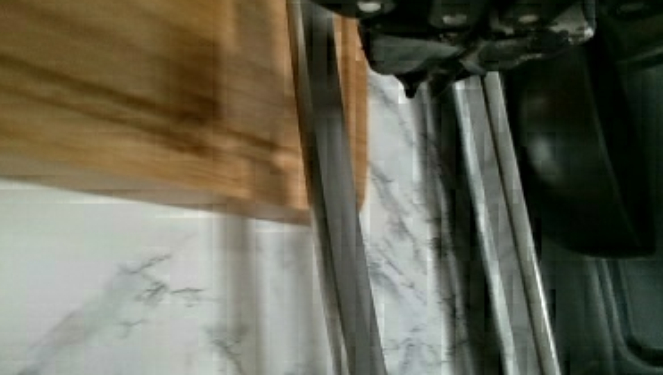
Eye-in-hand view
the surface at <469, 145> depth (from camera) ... 13 inches.
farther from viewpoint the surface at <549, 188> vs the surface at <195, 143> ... The surface at <549, 188>.
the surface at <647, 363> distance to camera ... 18 inches.
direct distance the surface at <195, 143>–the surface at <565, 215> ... 10 inches.
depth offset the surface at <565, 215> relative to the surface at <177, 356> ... 6 inches.
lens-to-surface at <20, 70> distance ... 5 inches.
